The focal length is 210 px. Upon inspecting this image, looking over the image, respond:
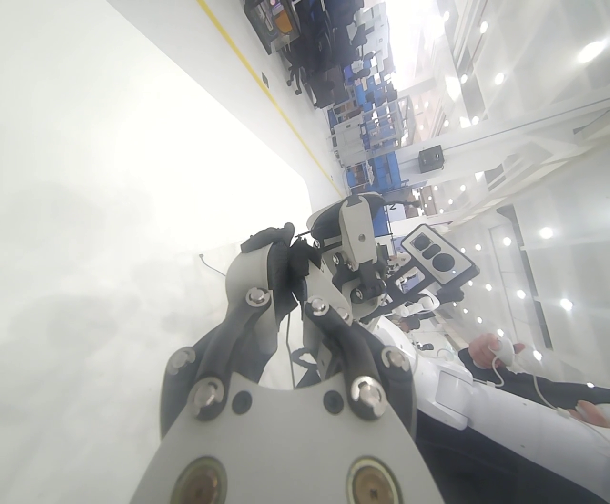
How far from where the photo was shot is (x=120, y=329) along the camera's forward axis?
0.660 ft

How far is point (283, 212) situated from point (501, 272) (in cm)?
688.5

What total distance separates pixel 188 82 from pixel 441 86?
22.999 feet

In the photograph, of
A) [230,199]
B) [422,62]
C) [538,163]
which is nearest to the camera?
[230,199]

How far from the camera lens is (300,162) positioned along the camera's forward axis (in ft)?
9.853

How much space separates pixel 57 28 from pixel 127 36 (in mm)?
92

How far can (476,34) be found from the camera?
4.549 metres

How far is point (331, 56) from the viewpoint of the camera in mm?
3209

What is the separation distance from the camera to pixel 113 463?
0.585 feet

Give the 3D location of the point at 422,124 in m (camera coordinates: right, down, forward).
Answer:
(3.250, -3.147, 5.333)

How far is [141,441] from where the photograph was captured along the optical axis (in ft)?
0.651

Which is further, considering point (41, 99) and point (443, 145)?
point (443, 145)

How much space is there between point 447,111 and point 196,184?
7.003 m

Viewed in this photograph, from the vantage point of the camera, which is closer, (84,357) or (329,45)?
(84,357)

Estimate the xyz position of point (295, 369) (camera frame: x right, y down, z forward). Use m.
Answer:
(0.004, 0.275, 0.491)

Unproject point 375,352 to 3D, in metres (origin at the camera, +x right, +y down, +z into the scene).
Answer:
(0.029, 0.037, 0.076)

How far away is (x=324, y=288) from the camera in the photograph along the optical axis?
0.355 feet

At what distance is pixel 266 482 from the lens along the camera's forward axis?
0.047 m

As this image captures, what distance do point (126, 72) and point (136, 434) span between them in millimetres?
400

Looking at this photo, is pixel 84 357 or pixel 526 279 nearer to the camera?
pixel 84 357

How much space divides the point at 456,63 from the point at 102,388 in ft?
24.847

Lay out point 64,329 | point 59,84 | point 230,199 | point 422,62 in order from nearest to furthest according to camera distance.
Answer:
point 64,329 → point 59,84 → point 230,199 → point 422,62

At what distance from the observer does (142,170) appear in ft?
0.839
